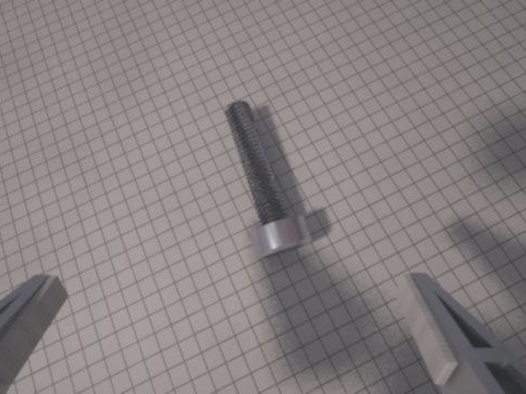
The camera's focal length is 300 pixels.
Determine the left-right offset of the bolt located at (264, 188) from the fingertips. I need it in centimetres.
right by 1.1
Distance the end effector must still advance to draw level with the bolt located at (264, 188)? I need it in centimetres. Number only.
7.6
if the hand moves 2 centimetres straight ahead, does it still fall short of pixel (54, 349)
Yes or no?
Yes.
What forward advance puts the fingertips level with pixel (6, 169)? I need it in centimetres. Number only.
11.7
